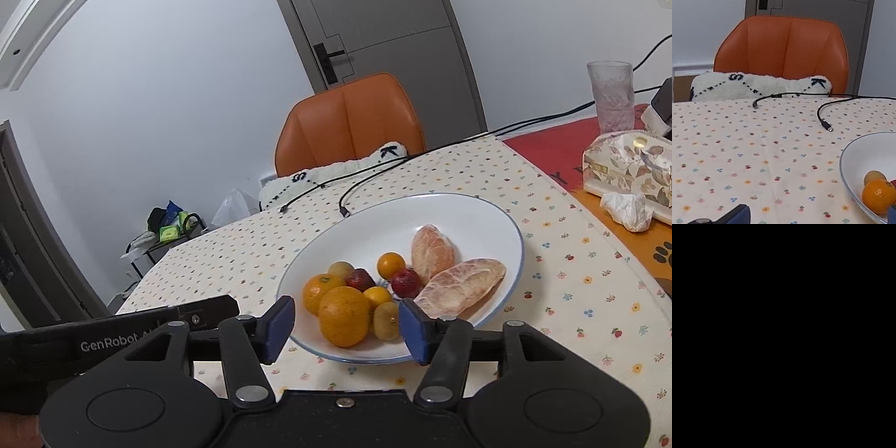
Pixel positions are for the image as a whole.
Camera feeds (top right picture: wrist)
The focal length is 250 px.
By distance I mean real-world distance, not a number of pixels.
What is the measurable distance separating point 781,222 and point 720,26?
1.540 m

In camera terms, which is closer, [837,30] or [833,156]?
[833,156]

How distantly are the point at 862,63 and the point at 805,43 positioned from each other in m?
1.072

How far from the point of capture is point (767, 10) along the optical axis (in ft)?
5.096

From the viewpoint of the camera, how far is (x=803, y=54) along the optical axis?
0.878 meters

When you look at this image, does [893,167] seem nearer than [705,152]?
Yes

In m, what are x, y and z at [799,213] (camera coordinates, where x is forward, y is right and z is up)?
(0.248, 0.014, -0.105)

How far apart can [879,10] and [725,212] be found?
169.7 cm

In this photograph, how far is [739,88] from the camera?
0.794 meters

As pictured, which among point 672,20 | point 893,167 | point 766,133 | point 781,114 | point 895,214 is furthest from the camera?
point 672,20

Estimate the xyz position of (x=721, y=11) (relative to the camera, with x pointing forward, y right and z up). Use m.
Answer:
(1.517, -0.416, 0.658)

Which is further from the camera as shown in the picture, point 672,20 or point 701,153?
point 672,20

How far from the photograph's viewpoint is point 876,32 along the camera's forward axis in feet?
5.228

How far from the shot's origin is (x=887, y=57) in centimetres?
148.2

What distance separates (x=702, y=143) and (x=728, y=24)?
1371 mm

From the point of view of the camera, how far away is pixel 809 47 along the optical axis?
34.15 inches

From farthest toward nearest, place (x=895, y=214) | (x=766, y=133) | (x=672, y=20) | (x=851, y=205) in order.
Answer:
1. (x=672, y=20)
2. (x=766, y=133)
3. (x=851, y=205)
4. (x=895, y=214)

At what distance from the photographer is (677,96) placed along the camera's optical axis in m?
1.569

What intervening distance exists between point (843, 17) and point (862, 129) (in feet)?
4.670

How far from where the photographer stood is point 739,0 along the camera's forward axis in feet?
4.955

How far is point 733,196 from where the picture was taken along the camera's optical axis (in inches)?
10.49

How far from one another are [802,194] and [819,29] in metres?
0.708

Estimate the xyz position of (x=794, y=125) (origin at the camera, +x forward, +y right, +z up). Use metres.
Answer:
(0.430, 0.017, -0.023)
